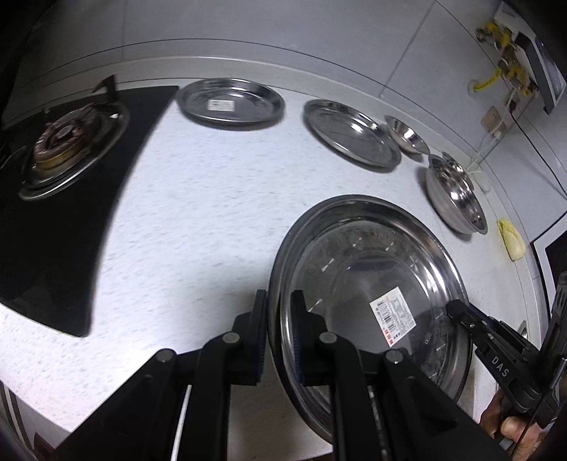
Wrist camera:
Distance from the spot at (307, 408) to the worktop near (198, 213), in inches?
approximately 6.4 inches

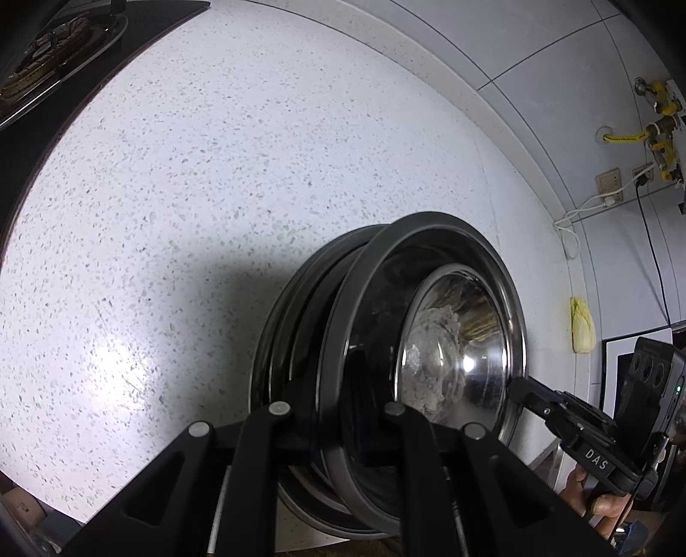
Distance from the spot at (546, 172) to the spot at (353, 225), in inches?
approximately 23.5 inches

